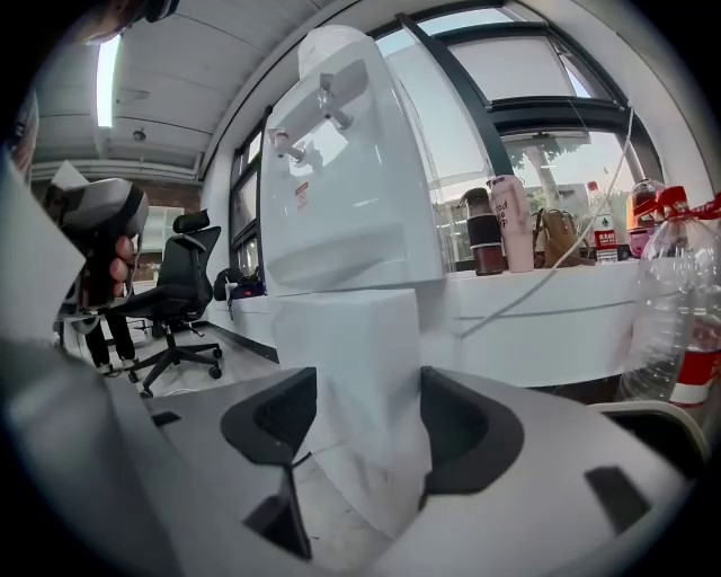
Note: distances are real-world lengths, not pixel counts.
The distance of pixel (x=350, y=278) from pixel (x=432, y=227) is about 4 inches.
In camera coordinates, pixel (x=376, y=130) has a depth of 7 inches.
From the lens, pixel (x=501, y=302) is about 13 inches away.
From the camera's viewpoint, the farther of pixel (x=215, y=311) and pixel (x=499, y=307) is pixel (x=215, y=311).
In camera coordinates, pixel (x=432, y=227) has a depth of 5 inches.
